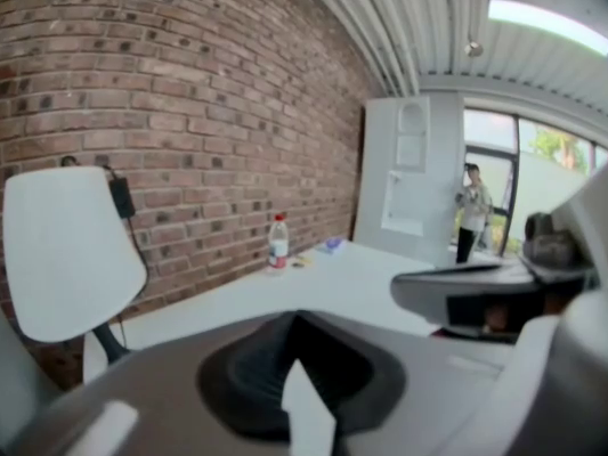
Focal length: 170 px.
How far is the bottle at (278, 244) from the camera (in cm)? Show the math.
Real size ≈ 19.5 cm
Endpoints: (278, 214), (278, 270)
Size in pixels = 270 - 214 = 56 px
Depth = focal length * real size / size in pixels = 170 * 19.5 / 56 = 59.2 cm
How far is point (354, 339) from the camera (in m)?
0.061
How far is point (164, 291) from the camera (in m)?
0.493
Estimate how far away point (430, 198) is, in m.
1.908
